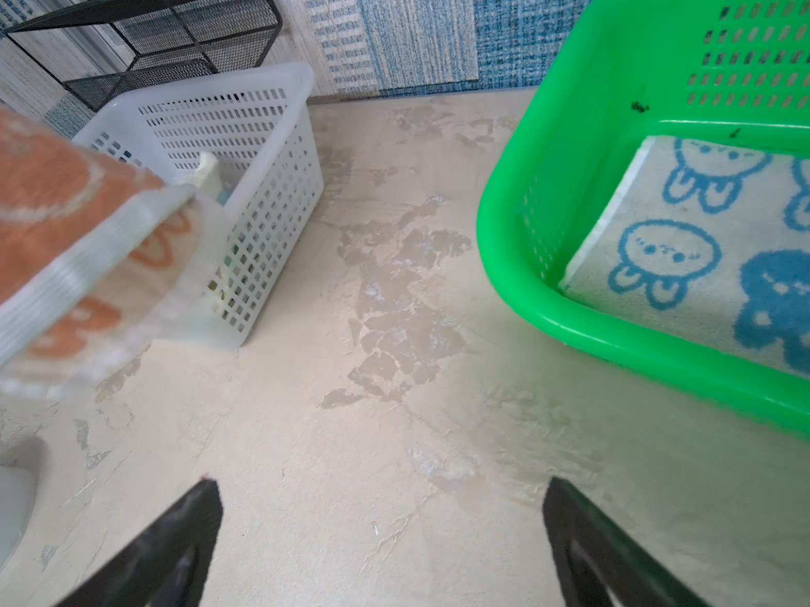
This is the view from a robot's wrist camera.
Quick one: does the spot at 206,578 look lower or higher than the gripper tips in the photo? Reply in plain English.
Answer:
The spot at 206,578 is lower in the photo.
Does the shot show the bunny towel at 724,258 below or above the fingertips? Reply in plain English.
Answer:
The bunny towel at 724,258 appears above the fingertips in the shot.
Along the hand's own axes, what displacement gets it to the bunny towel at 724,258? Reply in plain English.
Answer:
Head 0.198 m right, 0.020 m up and 0.126 m forward.
